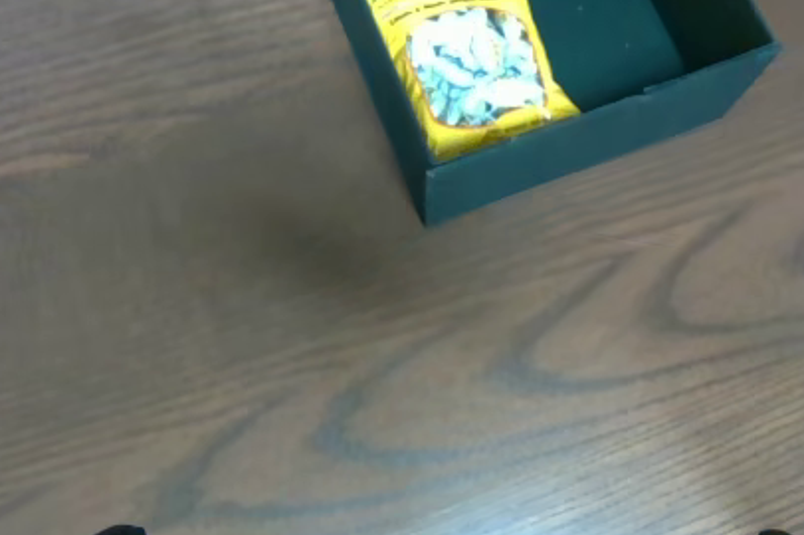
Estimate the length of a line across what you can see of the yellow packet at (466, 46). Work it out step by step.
Real span ~ 8.6 cm
Opposite edges: (400, 74), (532, 19)
Span in the image = sqrt((532 - 400)**2 + (74 - 19)**2) = 143 px
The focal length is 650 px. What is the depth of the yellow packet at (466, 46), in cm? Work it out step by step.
Depth = focal length * real span / span in the image = 650 * 8.6 / 143 = 39.1 cm
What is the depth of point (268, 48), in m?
0.41
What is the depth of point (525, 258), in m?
0.39
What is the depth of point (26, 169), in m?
0.39
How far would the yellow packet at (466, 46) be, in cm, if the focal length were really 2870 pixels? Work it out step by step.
Depth = focal length * real span / span in the image = 2870 * 8.6 / 143 = 172.6 cm
